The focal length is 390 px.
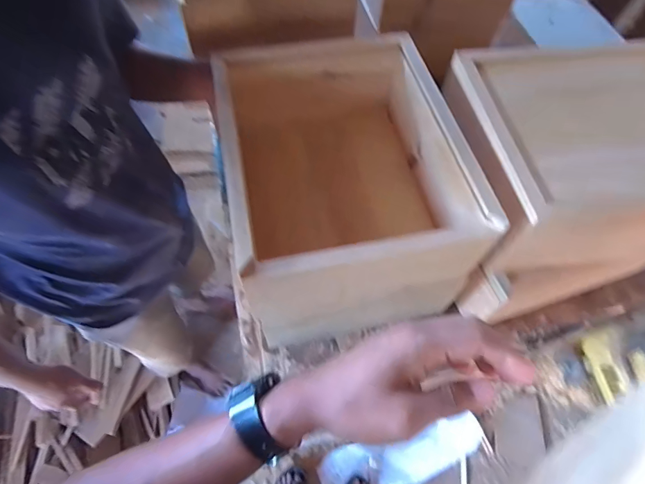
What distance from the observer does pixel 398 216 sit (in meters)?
0.60

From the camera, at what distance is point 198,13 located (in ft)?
2.07

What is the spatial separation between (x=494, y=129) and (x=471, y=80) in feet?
0.30

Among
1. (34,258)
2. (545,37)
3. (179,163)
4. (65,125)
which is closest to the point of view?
(65,125)

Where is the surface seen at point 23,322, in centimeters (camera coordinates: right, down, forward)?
(-107.1, 28.9, 139.6)

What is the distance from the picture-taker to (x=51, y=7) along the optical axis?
0.44 metres

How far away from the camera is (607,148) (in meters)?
0.47

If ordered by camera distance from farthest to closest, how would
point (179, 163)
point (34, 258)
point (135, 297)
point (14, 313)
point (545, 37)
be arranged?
point (179, 163)
point (14, 313)
point (545, 37)
point (135, 297)
point (34, 258)

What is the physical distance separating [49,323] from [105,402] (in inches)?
13.77

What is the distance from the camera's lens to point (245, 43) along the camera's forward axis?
0.69 meters

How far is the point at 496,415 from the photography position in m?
1.32

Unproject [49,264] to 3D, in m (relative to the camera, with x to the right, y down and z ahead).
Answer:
(-0.385, 0.032, 0.551)

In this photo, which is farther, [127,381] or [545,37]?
[127,381]

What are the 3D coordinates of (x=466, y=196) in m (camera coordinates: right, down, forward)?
(0.177, -0.056, 0.480)

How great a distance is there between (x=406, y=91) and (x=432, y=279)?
0.29m

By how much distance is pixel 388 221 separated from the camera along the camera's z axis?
1.976ft

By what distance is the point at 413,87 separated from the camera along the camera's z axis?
0.58 metres

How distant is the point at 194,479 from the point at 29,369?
52.0cm

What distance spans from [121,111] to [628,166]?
2.084ft

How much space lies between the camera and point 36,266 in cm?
54.9

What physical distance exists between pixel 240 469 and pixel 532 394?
1.35 meters

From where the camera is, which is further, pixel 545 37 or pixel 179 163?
pixel 179 163

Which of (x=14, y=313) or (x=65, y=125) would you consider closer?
(x=65, y=125)
